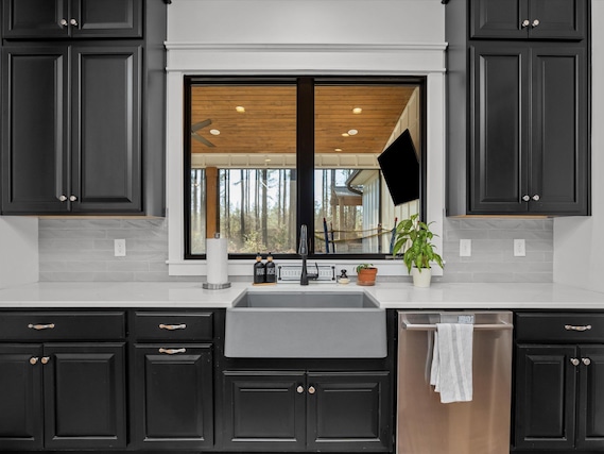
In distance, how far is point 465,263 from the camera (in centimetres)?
266

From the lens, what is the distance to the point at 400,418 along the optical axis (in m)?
1.93

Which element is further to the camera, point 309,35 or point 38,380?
point 309,35

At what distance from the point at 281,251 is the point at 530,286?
1613 millimetres

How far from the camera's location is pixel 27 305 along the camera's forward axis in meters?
1.96

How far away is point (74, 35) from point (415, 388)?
8.67 feet

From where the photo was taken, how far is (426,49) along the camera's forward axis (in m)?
2.60

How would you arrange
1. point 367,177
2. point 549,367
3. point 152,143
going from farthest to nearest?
point 367,177
point 152,143
point 549,367

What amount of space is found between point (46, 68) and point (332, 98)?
5.77ft

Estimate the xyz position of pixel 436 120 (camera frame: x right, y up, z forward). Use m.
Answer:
(0.89, 0.70, 2.63)

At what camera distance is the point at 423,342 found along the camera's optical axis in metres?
1.92

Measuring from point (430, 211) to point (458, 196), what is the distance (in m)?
0.26

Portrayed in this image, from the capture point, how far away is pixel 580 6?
89.5 inches

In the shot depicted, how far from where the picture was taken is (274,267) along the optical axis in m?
2.56

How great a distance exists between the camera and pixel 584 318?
1.96 meters

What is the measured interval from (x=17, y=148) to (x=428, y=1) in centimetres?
268

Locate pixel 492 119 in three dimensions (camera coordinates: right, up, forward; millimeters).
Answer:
(1096, 618, 2288)

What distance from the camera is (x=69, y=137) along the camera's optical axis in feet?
7.44

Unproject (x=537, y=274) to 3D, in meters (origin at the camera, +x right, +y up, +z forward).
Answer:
(1.58, -0.32, 2.66)

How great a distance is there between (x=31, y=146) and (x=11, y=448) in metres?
1.58

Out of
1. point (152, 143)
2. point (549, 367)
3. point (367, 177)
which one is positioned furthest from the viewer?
point (367, 177)
